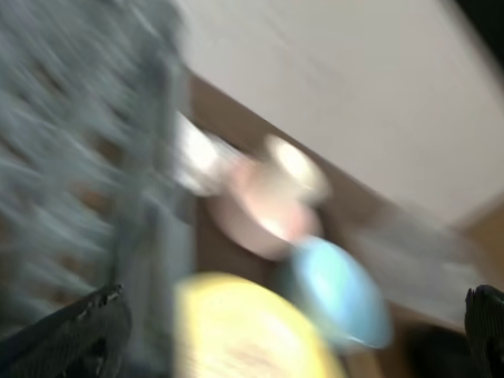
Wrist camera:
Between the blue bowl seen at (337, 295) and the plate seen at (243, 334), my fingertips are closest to the plate.
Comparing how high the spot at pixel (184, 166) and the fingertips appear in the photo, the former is higher.
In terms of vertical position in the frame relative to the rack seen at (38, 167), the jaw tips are further down.
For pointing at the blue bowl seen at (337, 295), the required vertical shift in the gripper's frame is down.
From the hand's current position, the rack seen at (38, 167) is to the left.
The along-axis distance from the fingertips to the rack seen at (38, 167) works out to 0.159 meters.
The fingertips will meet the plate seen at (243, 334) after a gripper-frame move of 0.041 meters to the left, 0.168 meters down and 0.134 meters forward.
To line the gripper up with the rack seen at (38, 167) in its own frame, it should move 0.180 meters to the left and 0.032 meters down.
